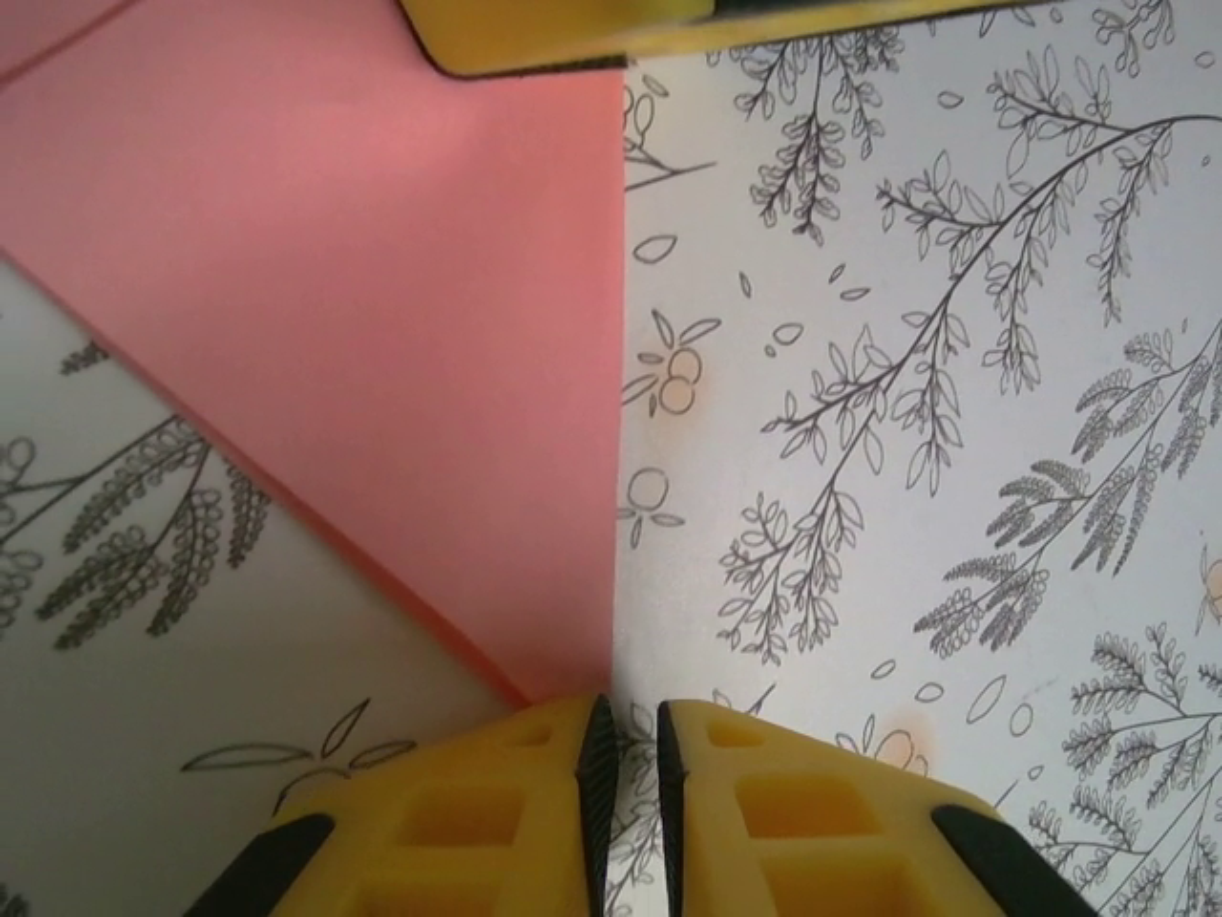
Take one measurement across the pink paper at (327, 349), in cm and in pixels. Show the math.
Real size ≈ 5.3 cm
Endpoints: (119, 349), (619, 349)
Size in pixels = 619 − 119 = 500 px
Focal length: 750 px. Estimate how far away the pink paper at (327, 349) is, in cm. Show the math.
Depth = focal length × real size / size in pixels = 750 × 5.3 / 500 = 8.0 cm
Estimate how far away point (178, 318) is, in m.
0.071
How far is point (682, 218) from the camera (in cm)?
9.7
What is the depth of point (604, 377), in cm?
9.2
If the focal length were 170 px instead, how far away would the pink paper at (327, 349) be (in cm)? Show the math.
Depth = focal length × real size / size in pixels = 170 × 5.3 / 500 = 1.8 cm
